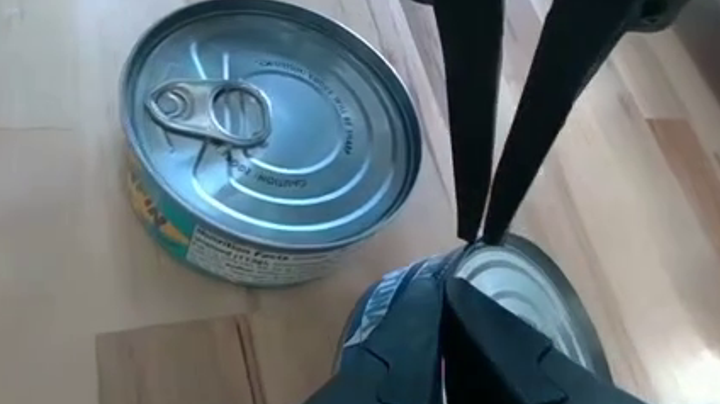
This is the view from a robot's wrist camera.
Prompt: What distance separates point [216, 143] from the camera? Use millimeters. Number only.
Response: 146

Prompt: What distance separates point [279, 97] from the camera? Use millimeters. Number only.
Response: 161

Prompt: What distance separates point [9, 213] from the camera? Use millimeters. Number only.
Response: 151

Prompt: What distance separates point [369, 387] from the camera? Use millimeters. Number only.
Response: 63

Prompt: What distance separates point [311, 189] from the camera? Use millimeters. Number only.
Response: 150

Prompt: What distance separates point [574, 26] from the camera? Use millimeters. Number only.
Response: 112

